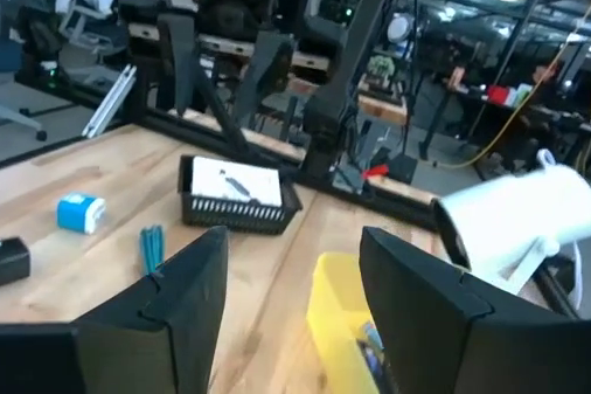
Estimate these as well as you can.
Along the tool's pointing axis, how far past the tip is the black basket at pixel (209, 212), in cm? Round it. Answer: Something like 32 cm.
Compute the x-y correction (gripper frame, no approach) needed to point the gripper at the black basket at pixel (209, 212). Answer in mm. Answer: It's 78 mm to the left and 141 mm down in the gripper's frame.
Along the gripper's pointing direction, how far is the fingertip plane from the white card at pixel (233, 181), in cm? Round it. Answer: It's 37 cm.
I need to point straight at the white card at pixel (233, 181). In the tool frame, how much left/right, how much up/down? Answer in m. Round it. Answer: The in-plane displacement from the gripper axis to the white card at pixel (233, 181) amounts to 0.05 m to the left and 0.12 m down.
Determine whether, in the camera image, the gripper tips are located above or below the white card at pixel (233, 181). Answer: In the camera image, the gripper tips are below the white card at pixel (233, 181).
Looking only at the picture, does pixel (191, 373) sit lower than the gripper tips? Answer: Yes.
